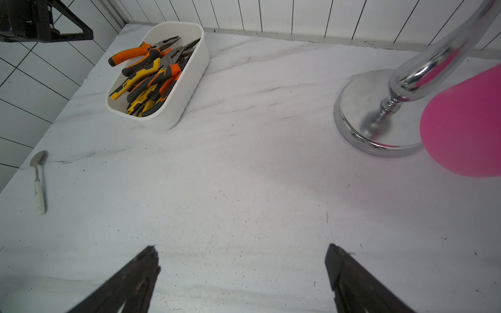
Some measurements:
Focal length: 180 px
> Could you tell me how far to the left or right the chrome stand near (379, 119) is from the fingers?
Right 21.6 centimetres.
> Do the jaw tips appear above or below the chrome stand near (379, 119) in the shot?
Below.
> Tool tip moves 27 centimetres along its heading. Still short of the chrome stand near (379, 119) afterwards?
Nope.
